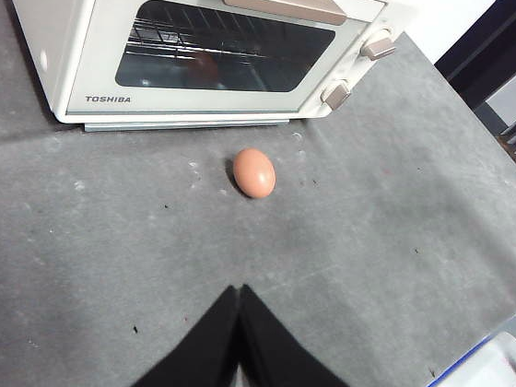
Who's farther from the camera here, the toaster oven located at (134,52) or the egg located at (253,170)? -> The egg, by depth.
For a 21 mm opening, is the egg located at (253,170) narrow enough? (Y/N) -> N
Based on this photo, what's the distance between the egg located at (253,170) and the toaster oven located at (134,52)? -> roughly 17.3 cm
